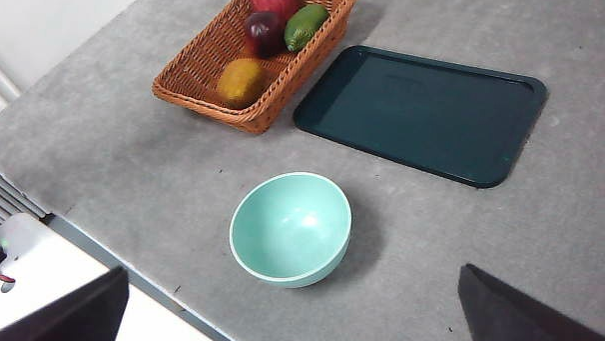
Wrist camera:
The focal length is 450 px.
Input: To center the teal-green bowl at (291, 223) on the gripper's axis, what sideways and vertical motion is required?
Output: left 0.3 centimetres, down 15.5 centimetres
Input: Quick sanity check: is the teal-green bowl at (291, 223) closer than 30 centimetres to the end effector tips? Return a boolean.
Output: false
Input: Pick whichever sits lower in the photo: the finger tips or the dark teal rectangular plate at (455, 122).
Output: the finger tips
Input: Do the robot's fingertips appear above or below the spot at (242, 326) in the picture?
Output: above
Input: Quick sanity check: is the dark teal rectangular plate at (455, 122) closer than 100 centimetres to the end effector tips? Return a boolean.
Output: true
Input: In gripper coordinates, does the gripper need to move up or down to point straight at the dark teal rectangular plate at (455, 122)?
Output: down
